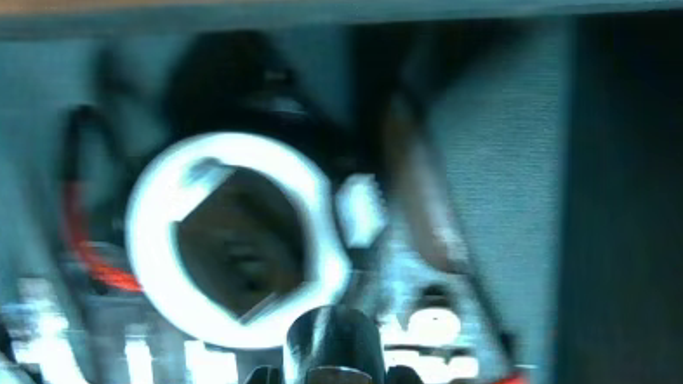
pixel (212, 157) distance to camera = 13.1 centimetres
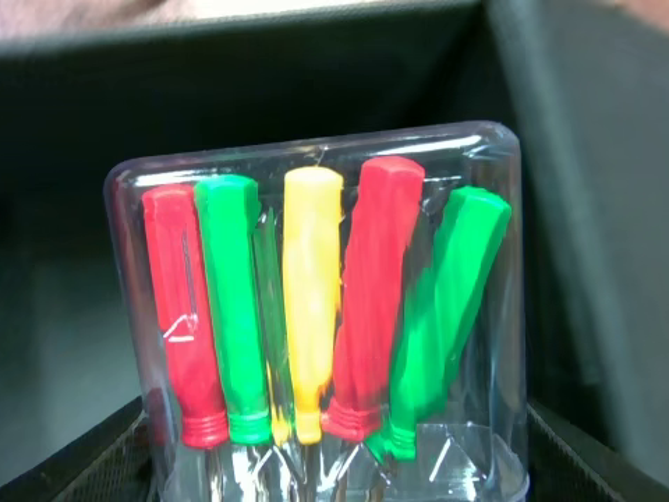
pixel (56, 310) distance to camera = 14.0 centimetres
